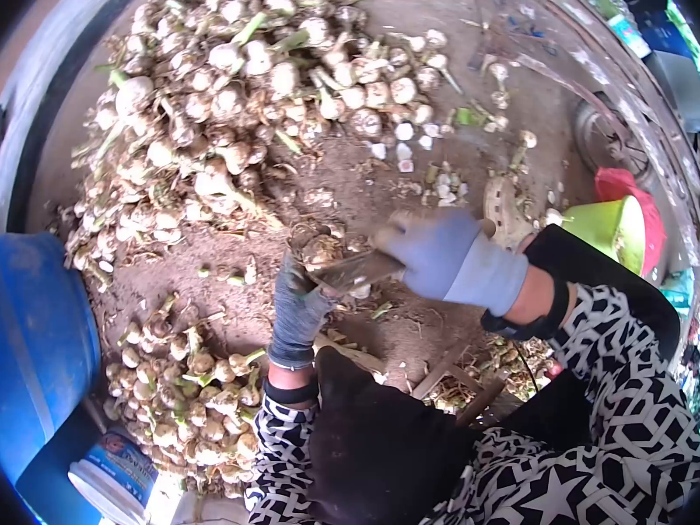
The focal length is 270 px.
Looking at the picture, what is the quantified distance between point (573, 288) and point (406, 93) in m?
0.460

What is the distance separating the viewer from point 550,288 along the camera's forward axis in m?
0.202

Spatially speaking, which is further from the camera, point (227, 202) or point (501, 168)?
point (501, 168)

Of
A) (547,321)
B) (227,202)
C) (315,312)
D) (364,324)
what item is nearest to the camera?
(547,321)

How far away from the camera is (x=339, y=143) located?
0.531 m

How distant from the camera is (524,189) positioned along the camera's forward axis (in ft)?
1.995

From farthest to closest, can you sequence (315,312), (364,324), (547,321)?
(364,324), (315,312), (547,321)

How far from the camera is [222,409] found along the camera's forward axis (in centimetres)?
45.5

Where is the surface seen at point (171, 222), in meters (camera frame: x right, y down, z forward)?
(-0.325, -0.071, 0.408)

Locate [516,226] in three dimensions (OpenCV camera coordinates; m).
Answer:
(0.367, -0.078, 0.512)

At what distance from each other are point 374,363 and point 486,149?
58.2 centimetres

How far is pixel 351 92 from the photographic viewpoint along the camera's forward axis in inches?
17.31

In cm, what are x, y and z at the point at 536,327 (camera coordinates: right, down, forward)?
(18.1, 6.5, 21.2)

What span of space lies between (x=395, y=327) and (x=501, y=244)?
30.6cm

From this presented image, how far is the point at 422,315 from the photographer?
60.2 cm

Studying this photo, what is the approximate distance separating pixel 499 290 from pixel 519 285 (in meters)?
0.021

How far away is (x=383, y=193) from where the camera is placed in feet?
1.816

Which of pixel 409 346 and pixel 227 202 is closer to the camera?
pixel 227 202

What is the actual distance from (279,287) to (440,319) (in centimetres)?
43.5

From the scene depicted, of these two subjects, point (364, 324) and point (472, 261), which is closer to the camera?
point (472, 261)

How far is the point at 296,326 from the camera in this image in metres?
0.291

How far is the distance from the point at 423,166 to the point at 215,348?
24.32 inches

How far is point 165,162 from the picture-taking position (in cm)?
32.8
